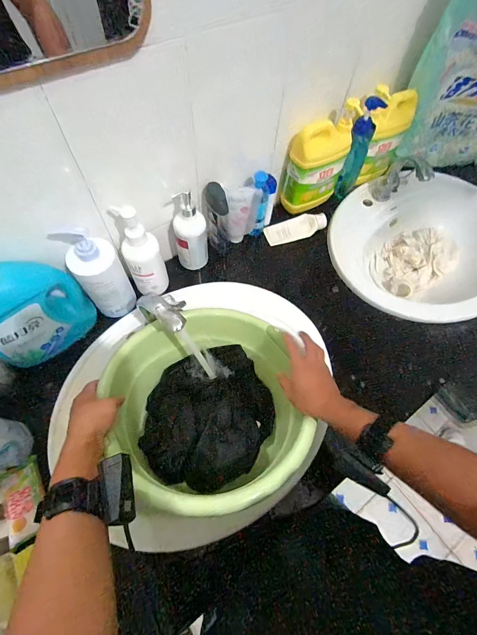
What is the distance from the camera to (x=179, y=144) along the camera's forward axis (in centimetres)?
59.7

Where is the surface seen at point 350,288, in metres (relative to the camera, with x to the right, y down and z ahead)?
(0.268, -0.070, 0.733)

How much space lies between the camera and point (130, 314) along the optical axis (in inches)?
25.12

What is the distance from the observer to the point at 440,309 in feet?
2.320

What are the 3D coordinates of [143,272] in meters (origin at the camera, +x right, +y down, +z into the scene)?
(-0.189, -0.090, 0.608)

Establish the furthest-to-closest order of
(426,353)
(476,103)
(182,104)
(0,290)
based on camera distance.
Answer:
(476,103), (426,353), (182,104), (0,290)

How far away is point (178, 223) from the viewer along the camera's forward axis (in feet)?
2.056

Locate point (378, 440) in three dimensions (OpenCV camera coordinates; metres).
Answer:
(0.184, 0.162, 0.405)

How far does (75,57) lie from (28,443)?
1.896 feet

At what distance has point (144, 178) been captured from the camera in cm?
61.0

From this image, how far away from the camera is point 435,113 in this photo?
79.1 cm

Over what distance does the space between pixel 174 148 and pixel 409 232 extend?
2.372ft

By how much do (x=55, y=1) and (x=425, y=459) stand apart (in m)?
1.107

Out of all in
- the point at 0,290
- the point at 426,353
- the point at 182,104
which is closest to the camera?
the point at 0,290

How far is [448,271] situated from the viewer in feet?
2.840

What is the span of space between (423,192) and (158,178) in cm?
73.3

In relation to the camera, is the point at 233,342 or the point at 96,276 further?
the point at 233,342

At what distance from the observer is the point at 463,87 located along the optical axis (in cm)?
72.7

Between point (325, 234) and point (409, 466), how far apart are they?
56.4cm

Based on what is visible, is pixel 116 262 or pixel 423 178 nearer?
pixel 116 262

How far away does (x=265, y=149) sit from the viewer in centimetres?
65.5

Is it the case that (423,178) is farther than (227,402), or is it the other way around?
(423,178)

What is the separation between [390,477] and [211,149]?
64.2cm
